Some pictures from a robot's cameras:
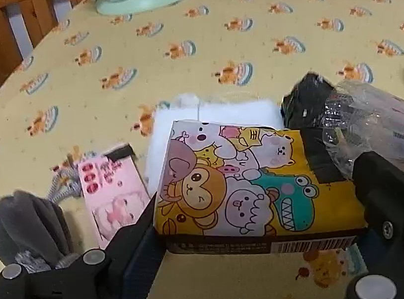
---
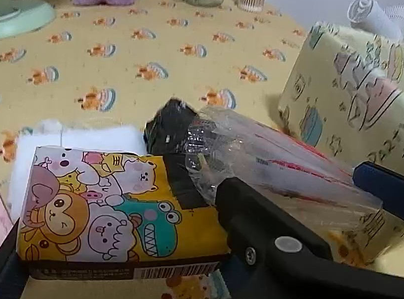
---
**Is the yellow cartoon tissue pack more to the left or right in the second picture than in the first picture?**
left

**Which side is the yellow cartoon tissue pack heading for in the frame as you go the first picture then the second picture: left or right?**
left

